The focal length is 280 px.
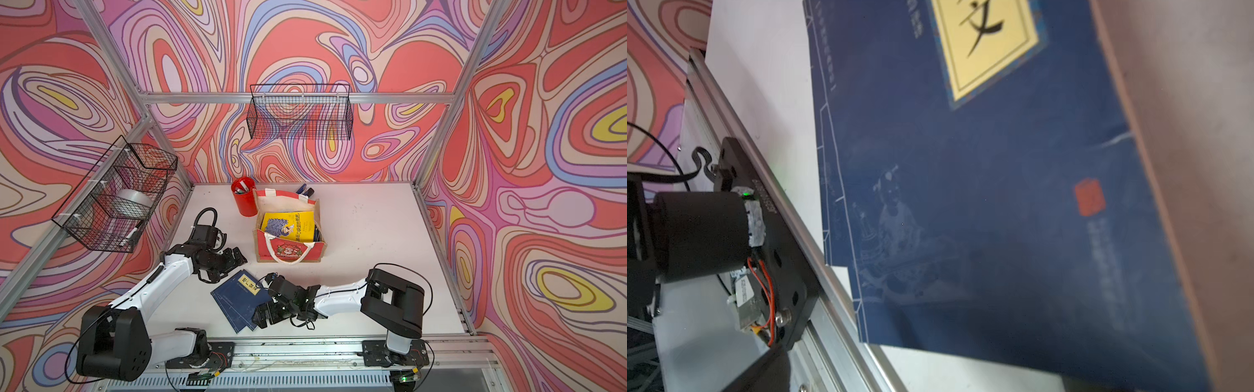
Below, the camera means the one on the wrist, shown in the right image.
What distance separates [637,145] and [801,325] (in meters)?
0.434

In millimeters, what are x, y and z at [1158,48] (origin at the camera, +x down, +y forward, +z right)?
(-39, 84, 62)

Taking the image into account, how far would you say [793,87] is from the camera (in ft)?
0.700

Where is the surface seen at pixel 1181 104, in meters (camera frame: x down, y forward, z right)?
(-0.024, 0.082, 0.067)

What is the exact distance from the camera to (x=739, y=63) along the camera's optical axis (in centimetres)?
27.8

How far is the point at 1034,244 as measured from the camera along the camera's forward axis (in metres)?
0.081

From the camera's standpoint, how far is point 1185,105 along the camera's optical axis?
0.267ft

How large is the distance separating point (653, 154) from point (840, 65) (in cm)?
47.7

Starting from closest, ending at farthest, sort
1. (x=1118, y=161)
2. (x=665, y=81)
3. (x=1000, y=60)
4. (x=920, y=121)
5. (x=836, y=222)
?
1. (x=1118, y=161)
2. (x=1000, y=60)
3. (x=920, y=121)
4. (x=836, y=222)
5. (x=665, y=81)

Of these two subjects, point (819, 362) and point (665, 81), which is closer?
point (819, 362)

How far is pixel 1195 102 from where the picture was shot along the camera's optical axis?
0.263 ft

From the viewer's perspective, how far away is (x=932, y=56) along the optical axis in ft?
0.353

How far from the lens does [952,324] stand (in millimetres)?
100

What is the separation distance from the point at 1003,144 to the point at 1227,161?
0.187ft

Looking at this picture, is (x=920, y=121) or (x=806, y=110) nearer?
(x=920, y=121)

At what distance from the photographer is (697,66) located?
36.0 cm

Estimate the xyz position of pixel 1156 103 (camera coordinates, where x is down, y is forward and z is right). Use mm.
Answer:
(-25, 85, 62)

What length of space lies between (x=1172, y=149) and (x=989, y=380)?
0.103 metres

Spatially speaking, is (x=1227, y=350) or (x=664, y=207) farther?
(x=664, y=207)

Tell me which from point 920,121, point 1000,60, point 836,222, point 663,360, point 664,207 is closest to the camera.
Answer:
point 1000,60

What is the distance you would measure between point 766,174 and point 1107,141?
257mm

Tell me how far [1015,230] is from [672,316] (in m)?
0.660

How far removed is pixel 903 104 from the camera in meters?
0.118
